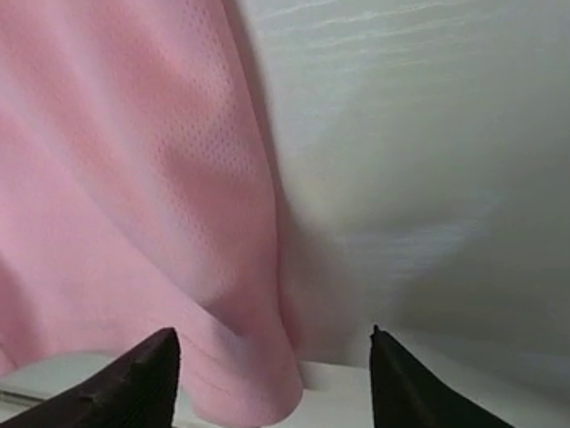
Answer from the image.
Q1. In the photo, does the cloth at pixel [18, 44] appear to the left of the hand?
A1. Yes.

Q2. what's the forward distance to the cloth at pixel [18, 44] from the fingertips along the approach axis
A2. 59 mm.

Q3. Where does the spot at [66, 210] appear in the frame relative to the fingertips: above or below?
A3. Above.

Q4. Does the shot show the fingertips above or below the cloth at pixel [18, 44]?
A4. Below.

